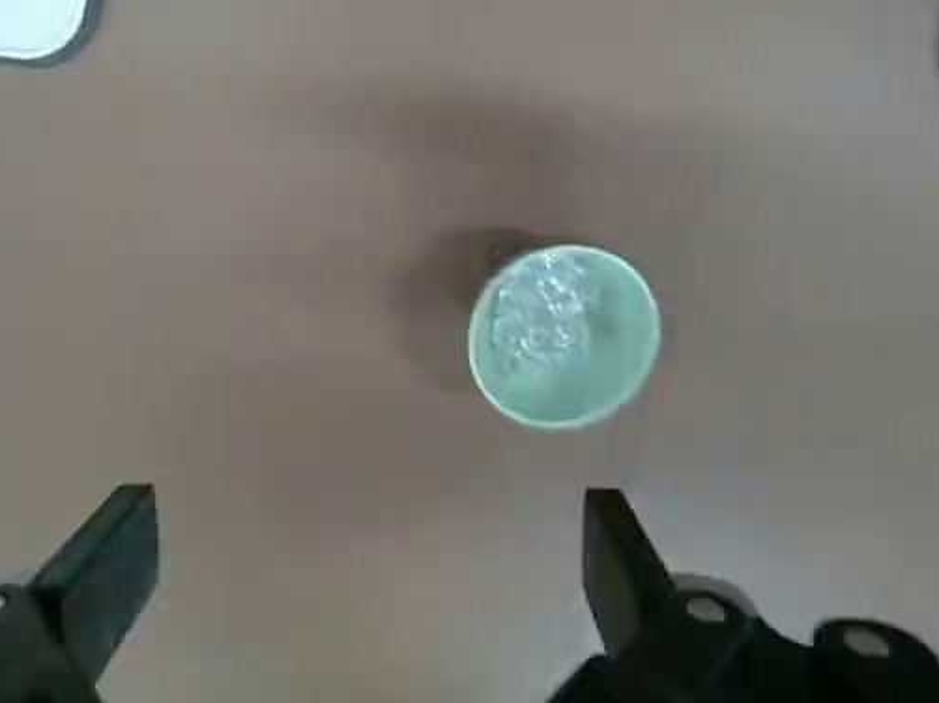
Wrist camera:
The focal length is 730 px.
If we only count the gripper's forward direction, how far is the small green bowl located at (x=606, y=376) from the fingertips? Answer in m. -> around 0.331m
Do we move right or left to line up with the small green bowl located at (x=606, y=376)? -> right
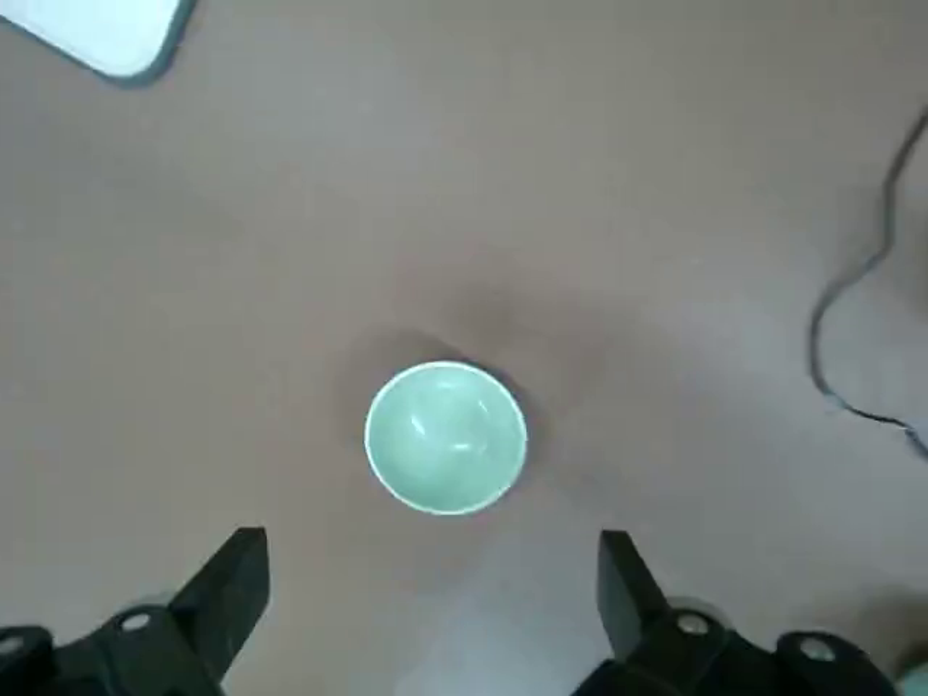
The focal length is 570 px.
If we only count the gripper's forward direction, how far is the small green bowl located at (x=445, y=434) from the fingertips? Answer in m. -> around 0.308m
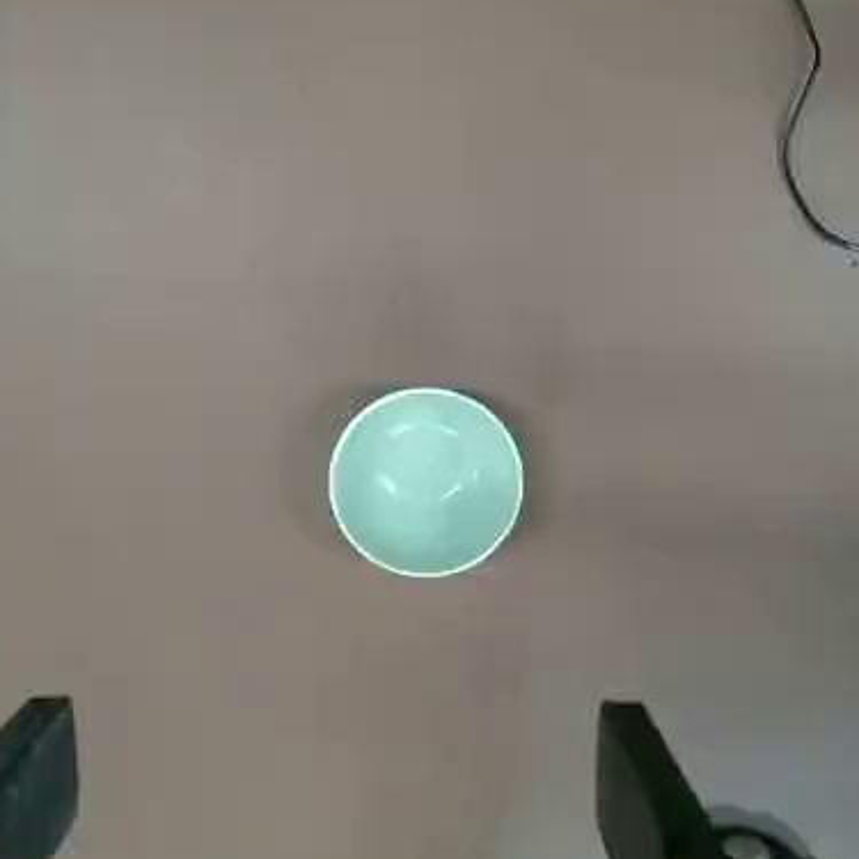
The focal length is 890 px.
If we only count the gripper's forward direction, how far is the small green bowl located at (x=427, y=466) from the fingertips? Answer in m. -> around 0.441m
